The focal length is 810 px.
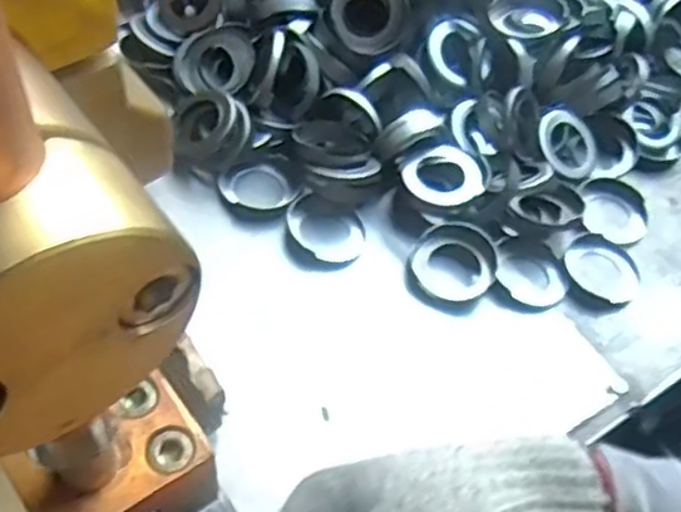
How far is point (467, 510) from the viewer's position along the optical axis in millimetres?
301

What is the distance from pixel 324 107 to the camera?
1.888ft

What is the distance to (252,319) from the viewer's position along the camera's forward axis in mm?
480

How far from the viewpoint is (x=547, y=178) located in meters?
0.565

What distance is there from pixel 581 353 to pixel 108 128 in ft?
1.354

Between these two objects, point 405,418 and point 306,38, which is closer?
point 405,418

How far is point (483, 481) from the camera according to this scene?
0.310 meters

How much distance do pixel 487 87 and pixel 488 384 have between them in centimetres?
22.3

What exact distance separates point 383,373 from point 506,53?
10.41 inches

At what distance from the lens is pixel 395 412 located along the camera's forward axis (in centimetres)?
46.8

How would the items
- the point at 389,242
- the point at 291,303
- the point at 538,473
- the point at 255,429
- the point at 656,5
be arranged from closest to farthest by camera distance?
the point at 538,473
the point at 255,429
the point at 291,303
the point at 389,242
the point at 656,5

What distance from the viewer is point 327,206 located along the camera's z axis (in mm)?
546

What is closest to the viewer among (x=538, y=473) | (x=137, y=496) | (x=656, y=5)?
(x=137, y=496)

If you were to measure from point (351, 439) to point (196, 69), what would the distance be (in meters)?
0.285

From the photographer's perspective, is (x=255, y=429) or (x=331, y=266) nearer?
(x=255, y=429)

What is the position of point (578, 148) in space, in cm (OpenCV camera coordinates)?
(17.9, -8.1, 61.5)

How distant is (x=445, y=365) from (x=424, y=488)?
0.650 feet

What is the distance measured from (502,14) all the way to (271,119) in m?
0.197

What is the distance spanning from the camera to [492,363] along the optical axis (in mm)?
508

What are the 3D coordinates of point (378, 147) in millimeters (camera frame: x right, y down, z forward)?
(25, -73, 547)

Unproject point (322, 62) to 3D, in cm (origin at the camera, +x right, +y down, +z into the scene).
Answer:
(-1.2, -13.5, 56.1)

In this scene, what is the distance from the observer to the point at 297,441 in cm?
44.1
